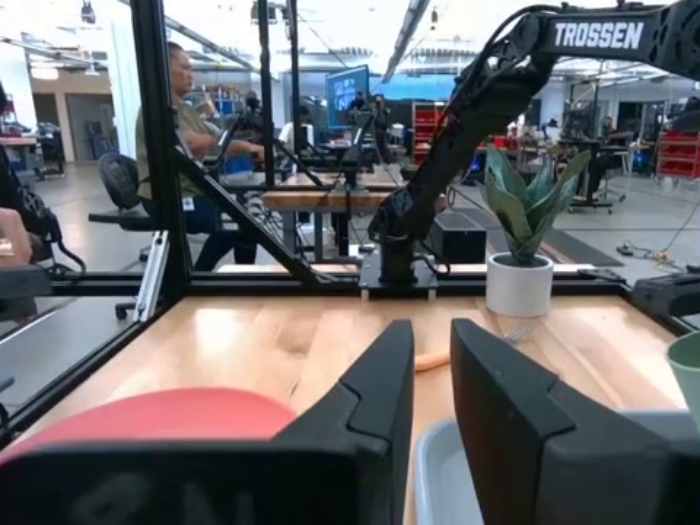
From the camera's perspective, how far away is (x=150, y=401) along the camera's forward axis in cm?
44.8

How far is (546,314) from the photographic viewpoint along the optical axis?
68.8cm

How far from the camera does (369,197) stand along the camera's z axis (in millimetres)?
2181

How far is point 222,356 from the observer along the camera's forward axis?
58.9 cm

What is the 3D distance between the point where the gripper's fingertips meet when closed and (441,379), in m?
0.430

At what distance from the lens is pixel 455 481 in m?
0.352

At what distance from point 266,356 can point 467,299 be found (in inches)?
13.43

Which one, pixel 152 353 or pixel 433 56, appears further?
pixel 433 56

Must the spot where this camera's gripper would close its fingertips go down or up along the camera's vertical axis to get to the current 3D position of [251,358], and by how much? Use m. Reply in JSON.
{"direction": "down", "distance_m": 0.097}

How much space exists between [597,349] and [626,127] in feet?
18.777

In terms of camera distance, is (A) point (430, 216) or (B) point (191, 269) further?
(B) point (191, 269)

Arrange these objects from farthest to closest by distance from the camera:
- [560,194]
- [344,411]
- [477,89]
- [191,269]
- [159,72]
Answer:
[191,269], [159,72], [560,194], [477,89], [344,411]

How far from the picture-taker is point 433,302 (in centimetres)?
75.2

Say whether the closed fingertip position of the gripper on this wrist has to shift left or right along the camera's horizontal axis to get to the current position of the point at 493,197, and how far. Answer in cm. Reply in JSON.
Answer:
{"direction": "right", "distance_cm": 18.6}

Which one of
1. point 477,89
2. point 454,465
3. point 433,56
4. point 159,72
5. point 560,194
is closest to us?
point 454,465

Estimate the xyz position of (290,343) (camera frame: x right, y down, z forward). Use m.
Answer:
(-0.075, 0.104, 0.618)

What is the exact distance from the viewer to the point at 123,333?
66.1cm

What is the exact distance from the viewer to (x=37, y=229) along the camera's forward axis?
0.835 metres

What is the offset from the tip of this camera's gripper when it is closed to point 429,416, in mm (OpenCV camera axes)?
(57, 129, 340)

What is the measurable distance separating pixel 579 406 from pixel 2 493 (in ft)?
0.210

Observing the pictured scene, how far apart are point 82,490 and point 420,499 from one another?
32.2 centimetres

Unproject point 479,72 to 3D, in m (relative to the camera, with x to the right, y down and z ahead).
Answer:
(0.146, -0.215, 0.521)

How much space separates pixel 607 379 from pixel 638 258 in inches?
147.89

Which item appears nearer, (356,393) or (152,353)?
(356,393)

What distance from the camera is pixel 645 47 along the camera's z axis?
0.350 meters

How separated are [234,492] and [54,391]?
1.883ft

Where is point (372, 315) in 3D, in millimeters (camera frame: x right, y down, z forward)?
(35, 79, 705)
